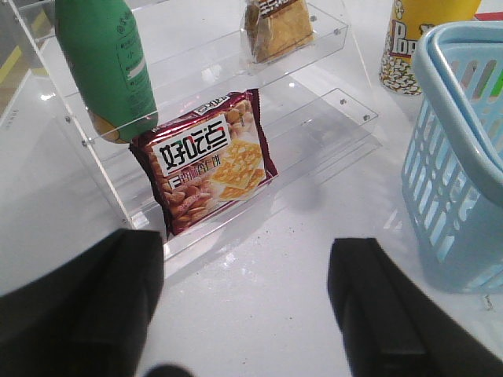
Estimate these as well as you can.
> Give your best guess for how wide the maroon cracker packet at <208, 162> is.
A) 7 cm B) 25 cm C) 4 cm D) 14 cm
D)
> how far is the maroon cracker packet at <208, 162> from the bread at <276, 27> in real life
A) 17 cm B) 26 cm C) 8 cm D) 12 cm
A)
